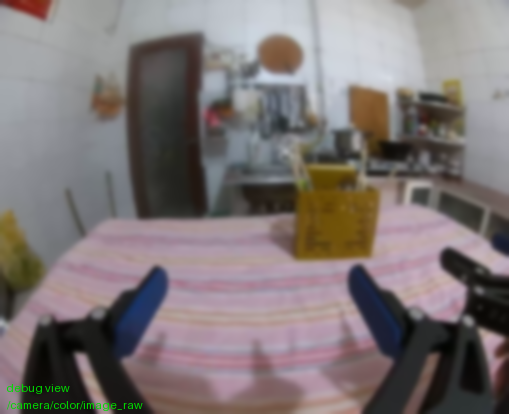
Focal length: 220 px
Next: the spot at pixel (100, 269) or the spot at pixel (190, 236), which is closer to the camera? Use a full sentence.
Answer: Comparing how far the spot at pixel (100, 269) and the spot at pixel (190, 236) are from the camera, the nearer is the spot at pixel (100, 269).
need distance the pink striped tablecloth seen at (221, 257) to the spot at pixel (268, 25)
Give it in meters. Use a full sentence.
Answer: The vector from the pink striped tablecloth seen at (221, 257) to the spot at pixel (268, 25) has a length of 1.841 meters.
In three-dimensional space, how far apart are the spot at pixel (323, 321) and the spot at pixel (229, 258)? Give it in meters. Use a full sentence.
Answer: The distance separating the spot at pixel (323, 321) and the spot at pixel (229, 258) is roughly 0.210 meters.
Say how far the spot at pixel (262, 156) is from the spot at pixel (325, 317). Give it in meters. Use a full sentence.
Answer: The 3D distance between the spot at pixel (262, 156) and the spot at pixel (325, 317) comes to 1.462 meters.
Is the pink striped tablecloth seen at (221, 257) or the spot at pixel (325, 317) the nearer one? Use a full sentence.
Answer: Of the pink striped tablecloth seen at (221, 257) and the spot at pixel (325, 317), the shallower in depth is the spot at pixel (325, 317).
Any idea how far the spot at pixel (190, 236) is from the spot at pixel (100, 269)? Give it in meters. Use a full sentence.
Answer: Taking depth into account, the spot at pixel (190, 236) and the spot at pixel (100, 269) are 0.221 meters apart.
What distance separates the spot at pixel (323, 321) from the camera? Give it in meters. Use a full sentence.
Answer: The spot at pixel (323, 321) is at a depth of 0.241 meters.
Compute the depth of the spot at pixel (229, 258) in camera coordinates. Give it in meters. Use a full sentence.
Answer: From the viewpoint of this photo, the spot at pixel (229, 258) is 0.394 meters away.
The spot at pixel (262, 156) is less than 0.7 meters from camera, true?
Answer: nope
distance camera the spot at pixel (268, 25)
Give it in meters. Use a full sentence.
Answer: The spot at pixel (268, 25) has a depth from the camera of 1.328 meters.
